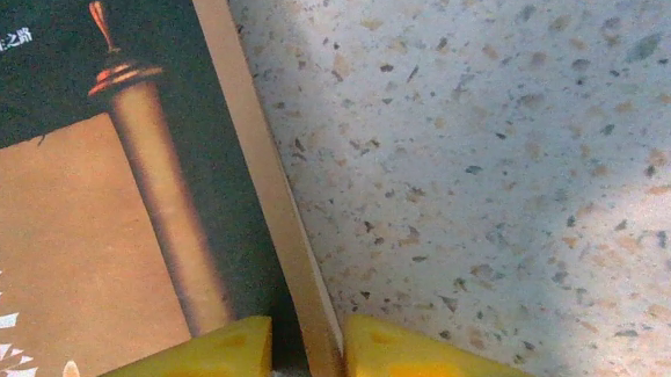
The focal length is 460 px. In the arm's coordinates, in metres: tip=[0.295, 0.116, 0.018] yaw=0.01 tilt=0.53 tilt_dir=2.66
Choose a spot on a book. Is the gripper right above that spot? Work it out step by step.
Book: pixel (116, 218)
Where the gripper would land: (308, 339)
Offset right in the picture ~ -0.040 m
Offset up in the picture ~ 0.023 m
Picture right, in the arm's axes = (cos(yaw), sin(yaw)) = (cos(0.01), sin(0.01)) = (1.000, 0.010)
Picture up, in the arm's axes = (-sin(yaw), cos(yaw)) = (-0.010, 1.000)
Move = offset right * picture right + offset up * picture up = -0.040 * (1.000, 0.010) + 0.023 * (-0.010, 1.000) = (-0.040, 0.023) m
Target = tip + move = (0.295, 0.116) + (-0.040, 0.023) = (0.255, 0.139) m
Distance to move = sqrt((-0.040)**2 + 0.023**2) = 0.046 m
Lined up (within 0.02 m)? 0.046 >= 0.02, so no
